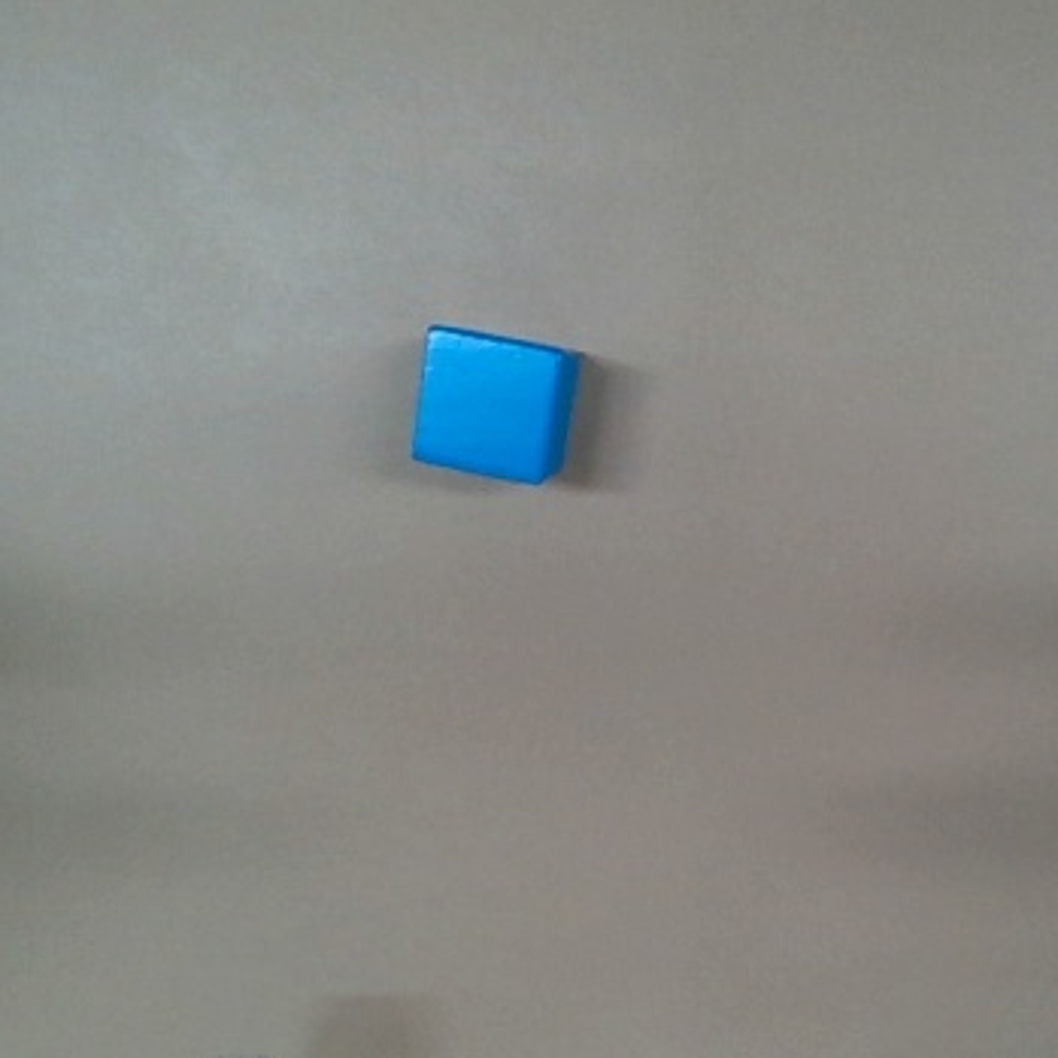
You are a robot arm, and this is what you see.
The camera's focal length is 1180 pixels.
Can I get the width of the blue block near [495, 395]? Around 5 centimetres across.
The blue block near [495, 395] — depth? Around 42 centimetres.
